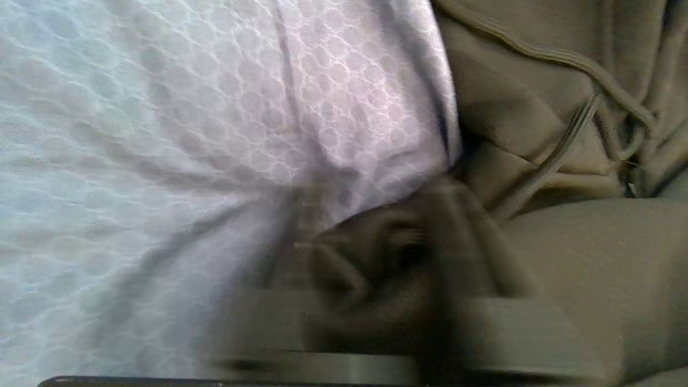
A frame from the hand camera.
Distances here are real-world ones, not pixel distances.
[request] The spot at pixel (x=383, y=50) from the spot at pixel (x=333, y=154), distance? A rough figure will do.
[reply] ~4 cm.
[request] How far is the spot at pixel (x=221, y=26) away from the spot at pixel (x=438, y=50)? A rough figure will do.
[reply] ~8 cm.
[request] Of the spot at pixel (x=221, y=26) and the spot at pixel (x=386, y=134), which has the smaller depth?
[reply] The spot at pixel (x=221, y=26).
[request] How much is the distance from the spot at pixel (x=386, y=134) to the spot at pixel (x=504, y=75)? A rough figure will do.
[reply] ~4 cm.
